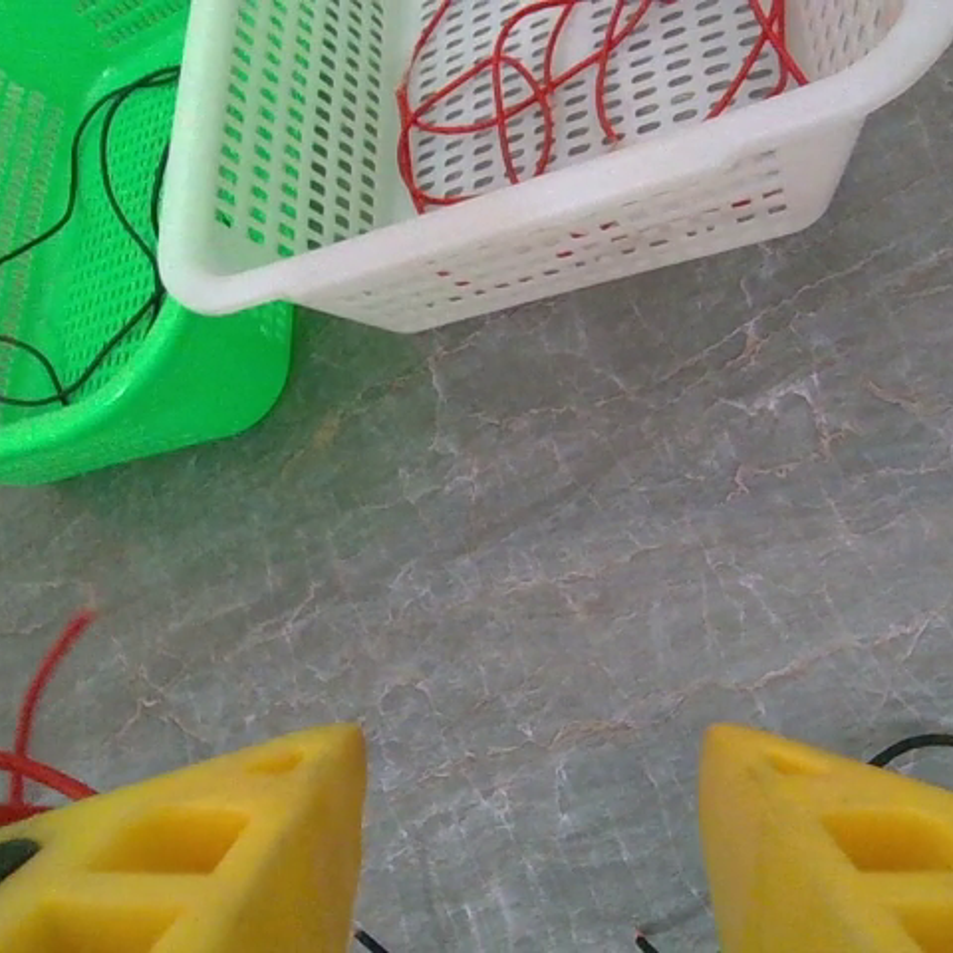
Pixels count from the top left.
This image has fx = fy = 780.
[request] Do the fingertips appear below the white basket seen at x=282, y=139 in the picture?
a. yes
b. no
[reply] a. yes
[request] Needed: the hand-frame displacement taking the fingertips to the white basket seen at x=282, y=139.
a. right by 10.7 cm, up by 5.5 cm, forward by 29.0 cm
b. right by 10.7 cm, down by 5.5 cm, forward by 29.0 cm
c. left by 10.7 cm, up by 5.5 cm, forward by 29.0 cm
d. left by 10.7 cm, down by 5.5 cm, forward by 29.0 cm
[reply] c. left by 10.7 cm, up by 5.5 cm, forward by 29.0 cm
